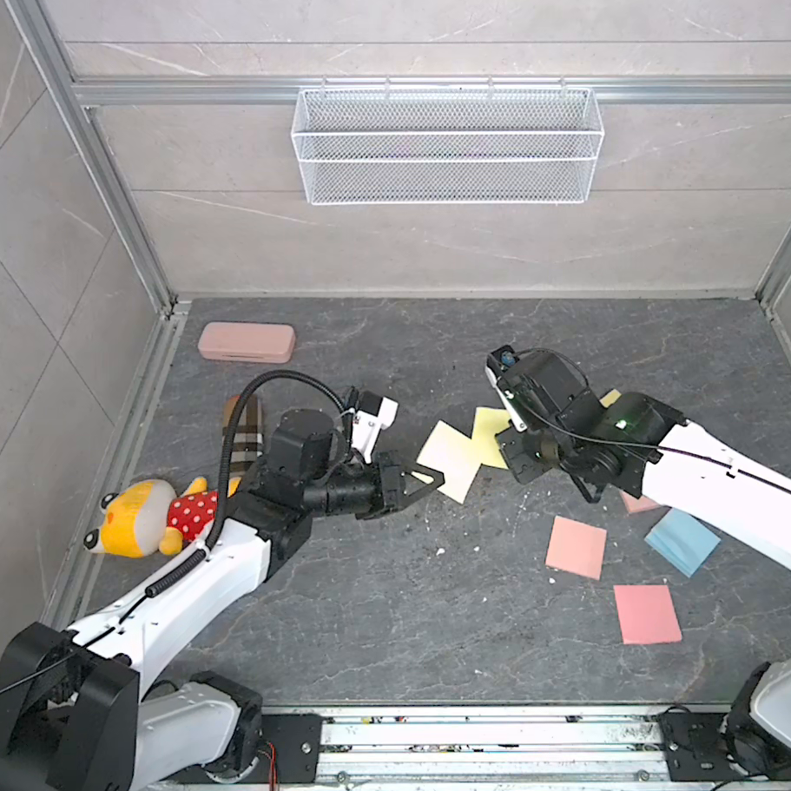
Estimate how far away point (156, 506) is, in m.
0.888
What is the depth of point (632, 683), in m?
0.801
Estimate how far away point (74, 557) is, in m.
0.956
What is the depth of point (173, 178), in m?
1.069
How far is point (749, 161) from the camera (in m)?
1.046
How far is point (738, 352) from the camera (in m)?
1.158
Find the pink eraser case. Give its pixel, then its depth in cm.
(271, 343), 113.2 cm
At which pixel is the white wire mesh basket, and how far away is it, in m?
(491, 154), 0.902 m
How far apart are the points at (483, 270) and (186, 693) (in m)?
0.845
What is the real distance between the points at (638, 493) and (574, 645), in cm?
38.5
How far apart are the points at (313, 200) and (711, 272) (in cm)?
78.3
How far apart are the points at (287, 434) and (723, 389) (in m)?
0.796
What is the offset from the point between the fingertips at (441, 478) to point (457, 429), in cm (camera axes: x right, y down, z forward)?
2.0, -6.0, 1.7
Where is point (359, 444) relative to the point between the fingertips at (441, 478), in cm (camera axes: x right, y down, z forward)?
-9.8, -4.7, -3.1
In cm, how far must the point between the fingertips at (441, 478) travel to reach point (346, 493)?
13.5
